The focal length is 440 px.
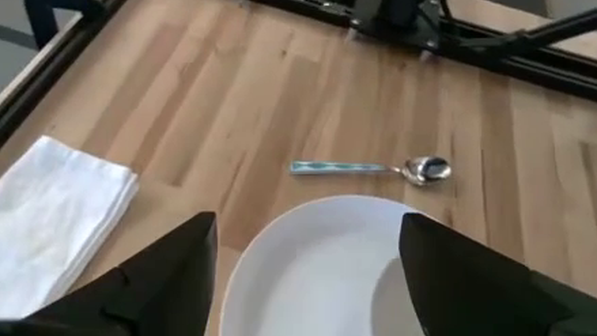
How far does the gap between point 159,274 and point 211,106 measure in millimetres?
458

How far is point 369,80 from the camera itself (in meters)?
0.590

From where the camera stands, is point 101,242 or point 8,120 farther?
point 8,120

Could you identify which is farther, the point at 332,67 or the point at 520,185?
the point at 332,67

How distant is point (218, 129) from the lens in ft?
1.620

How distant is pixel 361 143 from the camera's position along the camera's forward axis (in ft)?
1.712

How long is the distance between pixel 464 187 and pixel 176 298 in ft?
1.604

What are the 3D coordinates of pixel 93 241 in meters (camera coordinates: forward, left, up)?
(0.383, 0.183, -0.065)

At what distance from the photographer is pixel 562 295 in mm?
69

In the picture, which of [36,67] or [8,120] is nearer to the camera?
[8,120]

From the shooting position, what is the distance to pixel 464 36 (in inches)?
26.82

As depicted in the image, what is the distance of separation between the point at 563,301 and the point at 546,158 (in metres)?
0.570

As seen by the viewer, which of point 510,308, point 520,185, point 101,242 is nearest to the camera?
point 510,308

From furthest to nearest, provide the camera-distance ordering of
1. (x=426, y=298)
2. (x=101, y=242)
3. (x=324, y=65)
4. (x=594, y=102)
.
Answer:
(x=594, y=102) > (x=324, y=65) > (x=101, y=242) > (x=426, y=298)

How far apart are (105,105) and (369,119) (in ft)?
1.021

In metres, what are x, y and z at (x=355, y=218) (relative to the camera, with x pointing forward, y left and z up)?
(0.445, -0.056, -0.050)

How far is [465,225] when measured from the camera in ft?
1.585

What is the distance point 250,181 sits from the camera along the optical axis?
1.515ft

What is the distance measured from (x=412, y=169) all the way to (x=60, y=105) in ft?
1.308

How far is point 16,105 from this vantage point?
0.444 m

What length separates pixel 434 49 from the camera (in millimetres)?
627

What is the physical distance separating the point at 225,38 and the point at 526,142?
41.8 centimetres

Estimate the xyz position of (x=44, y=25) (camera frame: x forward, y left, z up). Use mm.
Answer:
(544, 328, 184)
